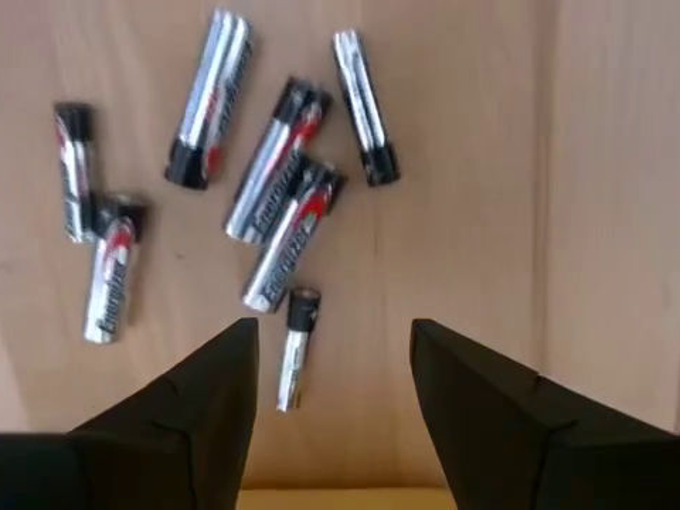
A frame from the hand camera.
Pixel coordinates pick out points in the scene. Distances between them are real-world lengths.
the point at (176, 94)–the point at (428, 398) distance ... 110 mm
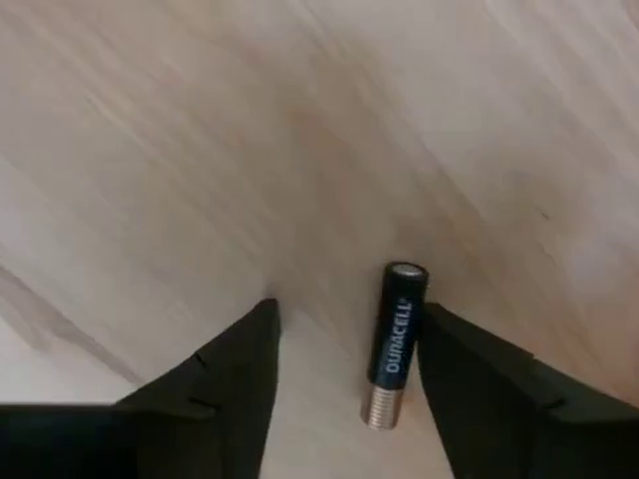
the point at (211, 216)–the point at (358, 399) distance ... 52 mm
